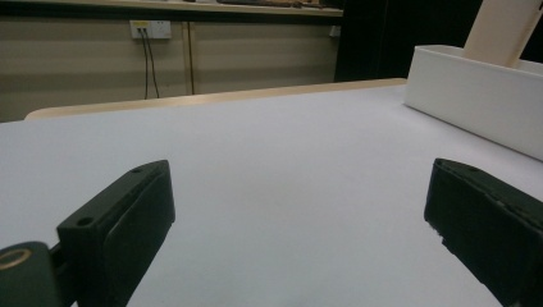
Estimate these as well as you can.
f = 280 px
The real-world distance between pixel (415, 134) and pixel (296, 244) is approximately 0.27 m.
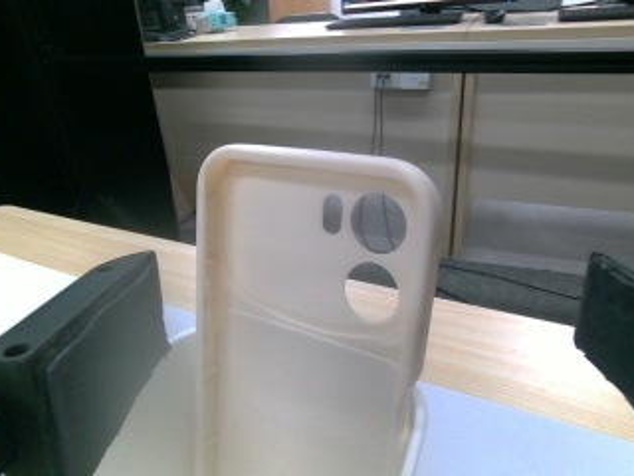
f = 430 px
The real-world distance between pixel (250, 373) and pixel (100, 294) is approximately 0.09 m.
